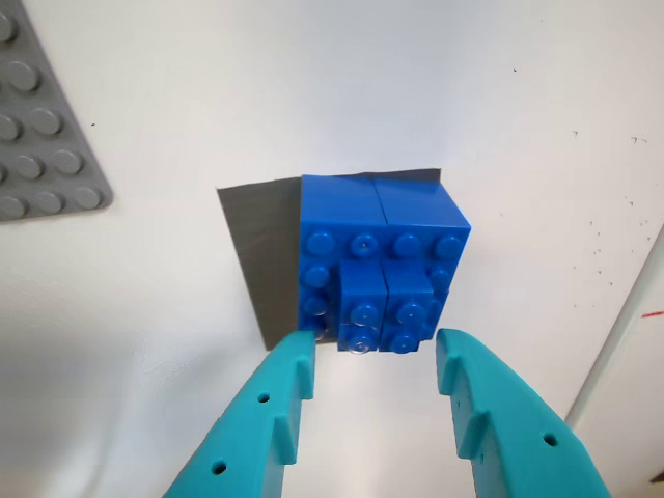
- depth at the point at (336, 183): 7.6 centimeters
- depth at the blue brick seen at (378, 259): 6.7 centimeters
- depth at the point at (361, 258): 6.6 centimeters
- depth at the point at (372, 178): 7.9 centimeters
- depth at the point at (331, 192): 7.2 centimeters
